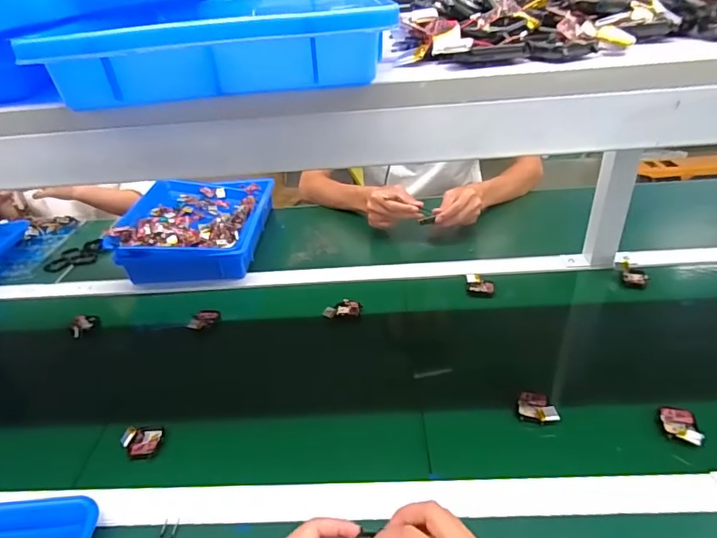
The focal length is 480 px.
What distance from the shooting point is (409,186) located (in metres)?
1.169

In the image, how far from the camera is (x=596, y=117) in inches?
12.98

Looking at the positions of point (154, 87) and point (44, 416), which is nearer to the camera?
point (154, 87)

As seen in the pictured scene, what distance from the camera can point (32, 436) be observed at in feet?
2.760

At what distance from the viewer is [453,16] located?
1.227 feet

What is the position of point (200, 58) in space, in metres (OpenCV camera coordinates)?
(-0.092, -0.124, 0.281)

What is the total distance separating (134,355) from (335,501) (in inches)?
28.98

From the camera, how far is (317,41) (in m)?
0.280

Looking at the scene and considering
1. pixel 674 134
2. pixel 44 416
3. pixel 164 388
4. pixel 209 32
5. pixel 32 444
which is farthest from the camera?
pixel 164 388

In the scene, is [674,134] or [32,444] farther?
[32,444]

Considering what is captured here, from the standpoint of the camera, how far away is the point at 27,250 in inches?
38.48

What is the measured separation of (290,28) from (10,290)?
2.872ft

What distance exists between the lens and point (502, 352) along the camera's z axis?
1046 millimetres

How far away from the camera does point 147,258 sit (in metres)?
0.839

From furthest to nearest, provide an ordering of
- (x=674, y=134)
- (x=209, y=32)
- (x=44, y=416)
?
(x=44, y=416) → (x=674, y=134) → (x=209, y=32)

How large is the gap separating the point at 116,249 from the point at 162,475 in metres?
0.419

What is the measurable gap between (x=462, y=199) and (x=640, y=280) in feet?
1.044

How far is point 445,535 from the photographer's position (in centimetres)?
37.7

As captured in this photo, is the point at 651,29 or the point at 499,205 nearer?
the point at 651,29

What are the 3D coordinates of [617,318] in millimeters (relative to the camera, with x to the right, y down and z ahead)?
(475, 91, 907)

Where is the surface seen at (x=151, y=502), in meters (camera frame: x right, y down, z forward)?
(-0.230, 0.260, 0.532)

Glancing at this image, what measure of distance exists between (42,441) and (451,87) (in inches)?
36.78

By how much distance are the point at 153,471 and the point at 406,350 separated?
0.725 m
